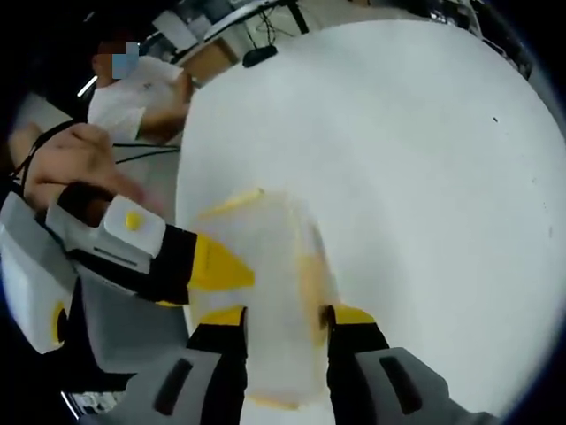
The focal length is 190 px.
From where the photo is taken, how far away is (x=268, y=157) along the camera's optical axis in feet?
0.824

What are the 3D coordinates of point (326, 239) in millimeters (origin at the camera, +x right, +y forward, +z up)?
(43, 193, -22)

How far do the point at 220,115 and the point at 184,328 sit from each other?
1.360 feet

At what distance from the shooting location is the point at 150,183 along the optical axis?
0.964 feet

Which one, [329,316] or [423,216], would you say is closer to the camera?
[329,316]

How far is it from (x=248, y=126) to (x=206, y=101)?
0.232 metres

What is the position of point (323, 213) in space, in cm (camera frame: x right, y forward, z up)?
(4.0, 20.2, 0.5)

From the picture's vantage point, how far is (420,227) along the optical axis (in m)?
0.156

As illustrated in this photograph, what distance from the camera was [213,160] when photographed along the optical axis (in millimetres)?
298

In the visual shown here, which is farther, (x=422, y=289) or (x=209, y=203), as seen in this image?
(x=209, y=203)

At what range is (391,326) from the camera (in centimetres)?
14.3

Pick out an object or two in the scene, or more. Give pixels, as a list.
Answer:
- container (261, 292)

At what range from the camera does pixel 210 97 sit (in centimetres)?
39.0

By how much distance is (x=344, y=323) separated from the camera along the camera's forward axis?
8.2cm

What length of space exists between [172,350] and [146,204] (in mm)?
260

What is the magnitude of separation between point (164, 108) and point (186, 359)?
0.762 meters

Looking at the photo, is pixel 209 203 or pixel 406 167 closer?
pixel 406 167

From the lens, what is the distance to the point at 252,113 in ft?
0.964
